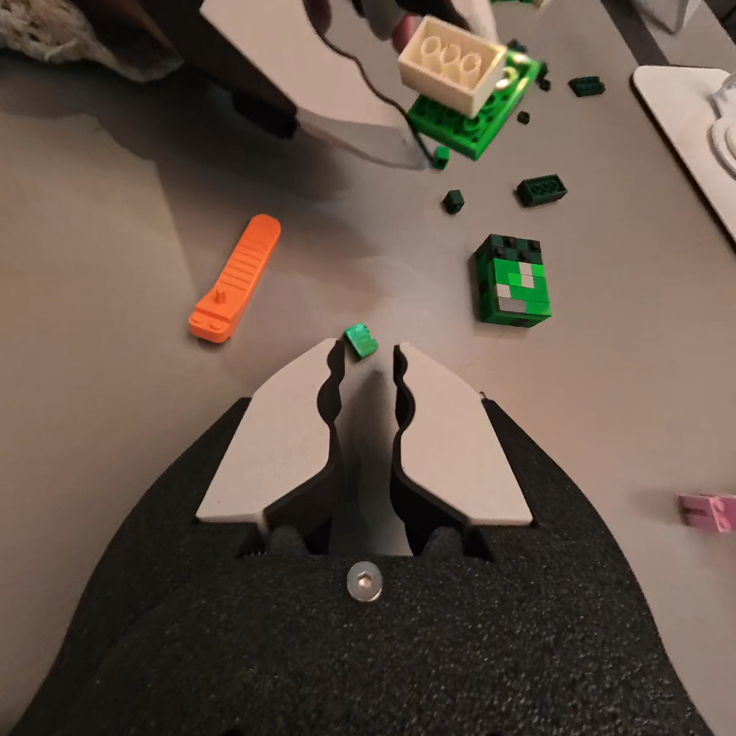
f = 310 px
Please tell me the depth of pixel [110, 356] as seen from the camera. Round it. Write numbers in words. Thirteen centimetres
Please tell me the depth of pixel [117, 81] as seen from the camera. Round it. Write numbers in words. Seventeen centimetres
Please tell me the depth of pixel [482, 82] as seen from the camera. Round it. Write numbers in words. Ten centimetres
Please tell me the depth of pixel [400, 491] as seen from the camera. Round it. Write numbers in words. Seven centimetres
Please tell me the depth of pixel [232, 316] as seen from the camera. Round it. Write numbers in words. Fourteen centimetres
Please tell me the depth of pixel [196, 271] as seen from the camera. Round it. Write numbers in words. Fifteen centimetres
